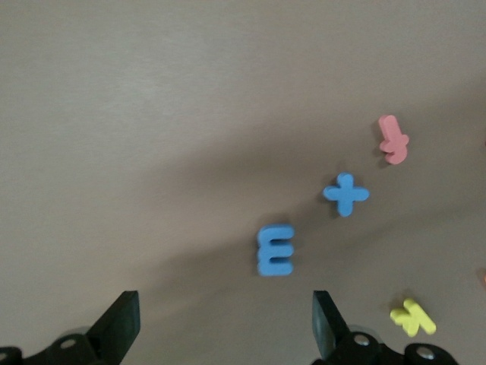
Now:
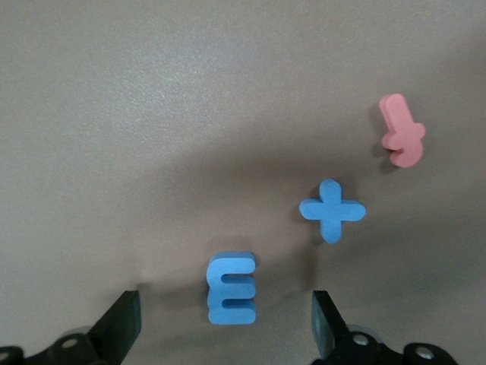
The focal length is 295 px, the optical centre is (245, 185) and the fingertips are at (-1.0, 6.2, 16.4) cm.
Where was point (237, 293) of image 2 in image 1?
[280, 252]
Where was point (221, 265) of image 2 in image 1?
[269, 233]
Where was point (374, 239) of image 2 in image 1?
[374, 213]
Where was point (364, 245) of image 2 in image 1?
[367, 218]
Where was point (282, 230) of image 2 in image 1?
[311, 208]
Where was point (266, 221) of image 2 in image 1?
[298, 201]
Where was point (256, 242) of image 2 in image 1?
[293, 216]
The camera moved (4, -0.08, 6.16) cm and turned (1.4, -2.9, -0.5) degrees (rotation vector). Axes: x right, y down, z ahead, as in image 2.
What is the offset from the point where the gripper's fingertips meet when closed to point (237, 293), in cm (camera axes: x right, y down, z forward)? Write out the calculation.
Match in image 1: (280, 252)
Lens distortion: small
Corrected for the turn = (280, 252) rotated by (-1.4, 2.9, 0.5) degrees = (295, 261)
Parallax in x = 295 - 237 = 58 px
Pixels from centre = 295 - 245 = 50 px
Depth = (focal length * move right - pixels from centre * move ahead) / parallax = (295 * 4 - 50 * 6.16) / 58 = (1180 - 308) / 58 = 872 / 58 = 15.0 cm
Right of the camera = (x - centre x) * depth / focal length = (237 - 245) * 15.0 / 295 = -0.4 cm
Down from the camera = (y - centre y) * depth / focal length = (293 - 185) * 15.0 / 295 = 5.5 cm
From the fingertips = (right, down, depth) - fingertips = (-0.4, 5.5, 15.0) - (-1.0, 6.2, 16.4) = (0.6, -0.7, -1.4) cm
Between the fingers? yes
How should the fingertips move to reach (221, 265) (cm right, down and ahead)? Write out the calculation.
Match in image 1: (269, 233)
Lens distortion: small
Corrected for the turn = (269, 233) rotated by (-1.4, 2.9, 0.5) degrees = (284, 241)
Parallax in x = 284 - 221 = 63 px
Pixels from centre = 284 - 245 = 39 px
Depth = (focal length * move right - pixels from centre * move ahead) / parallax = (295 * 4 - 39 * 6.16) / 63 = (1180 - 240.24) / 63 = 939.76 / 63 = 14.9 cm
Right of the camera = (x - centre x) * depth / focal length = (221 - 245) * 14.9 / 295 = -1.2 cm
Down from the camera = (y - centre y) * depth / focal length = (265 - 185) * 14.9 / 295 = 4.0 cm
From the fingertips = (right, down, depth) - fingertips = (-1.2, 4.0, 14.9) - (-1.0, 6.2, 16.4) = (-0.2, -2.2, -1.5) cm
Between the fingers? no
